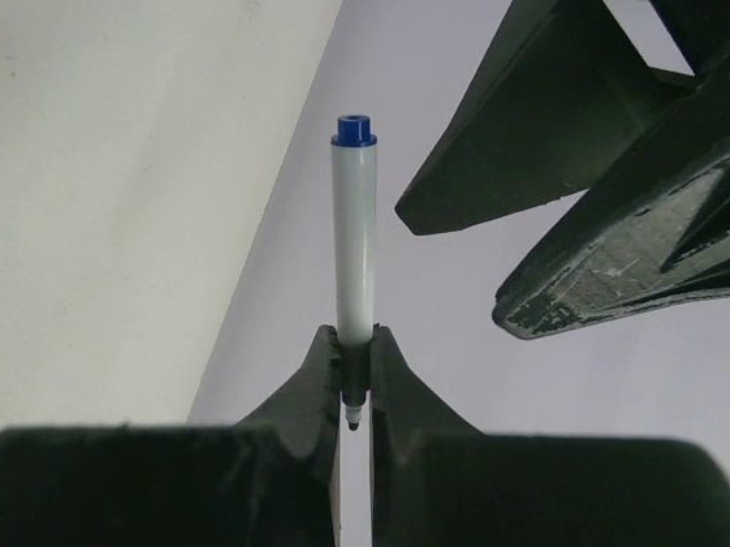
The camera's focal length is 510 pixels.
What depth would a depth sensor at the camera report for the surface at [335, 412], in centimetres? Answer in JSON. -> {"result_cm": 8.5}
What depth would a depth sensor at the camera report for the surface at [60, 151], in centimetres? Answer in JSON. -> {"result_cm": 35.8}
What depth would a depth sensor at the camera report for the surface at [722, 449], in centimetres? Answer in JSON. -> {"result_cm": 66.0}
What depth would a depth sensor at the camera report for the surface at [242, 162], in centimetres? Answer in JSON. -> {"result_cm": 63.6}
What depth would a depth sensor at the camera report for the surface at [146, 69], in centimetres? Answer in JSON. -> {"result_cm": 41.5}
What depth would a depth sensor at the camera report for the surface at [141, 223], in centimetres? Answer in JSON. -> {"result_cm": 47.3}
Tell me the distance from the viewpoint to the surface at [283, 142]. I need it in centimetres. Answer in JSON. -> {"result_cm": 74.1}
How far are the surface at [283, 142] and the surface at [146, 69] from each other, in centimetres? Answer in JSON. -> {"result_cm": 33.2}
